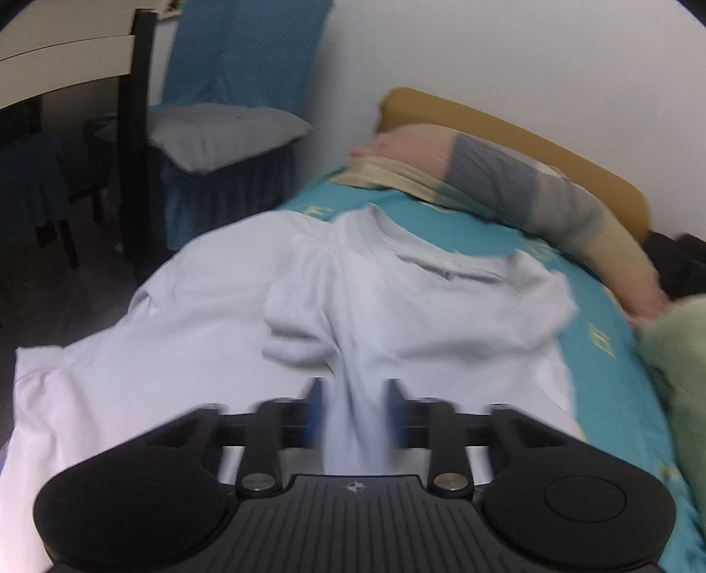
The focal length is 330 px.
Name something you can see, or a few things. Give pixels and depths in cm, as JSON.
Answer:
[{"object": "tan headboard", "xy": [527, 136], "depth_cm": 66.8}, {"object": "teal bedsheet", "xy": [608, 352], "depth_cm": 28.3}, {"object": "striped pillow", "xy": [507, 180], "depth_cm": 45.7}, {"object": "white long-sleeved garment", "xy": [308, 300], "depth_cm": 21.1}, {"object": "grey cushion", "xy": [220, 136], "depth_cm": 54.0}]

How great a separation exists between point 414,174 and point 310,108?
65.4cm

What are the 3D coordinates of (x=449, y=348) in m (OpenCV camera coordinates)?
(0.061, 0.027, 0.208)

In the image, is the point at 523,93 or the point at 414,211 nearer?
the point at 414,211

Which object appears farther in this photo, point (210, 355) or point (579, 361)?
point (579, 361)

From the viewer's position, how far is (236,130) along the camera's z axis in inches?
22.64

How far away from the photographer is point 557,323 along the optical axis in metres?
0.242

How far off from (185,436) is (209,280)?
0.167 meters

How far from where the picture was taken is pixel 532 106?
68.4 cm

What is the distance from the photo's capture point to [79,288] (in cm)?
68.0

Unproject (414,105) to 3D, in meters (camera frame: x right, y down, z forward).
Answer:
(0.142, -0.492, 0.683)

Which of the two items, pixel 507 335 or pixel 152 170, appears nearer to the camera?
pixel 507 335

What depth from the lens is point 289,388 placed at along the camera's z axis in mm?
174

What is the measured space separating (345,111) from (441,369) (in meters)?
0.924

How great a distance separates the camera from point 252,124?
0.612 meters

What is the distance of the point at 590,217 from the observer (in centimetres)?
44.0

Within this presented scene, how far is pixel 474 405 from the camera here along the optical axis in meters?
0.183

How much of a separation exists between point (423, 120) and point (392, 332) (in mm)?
664
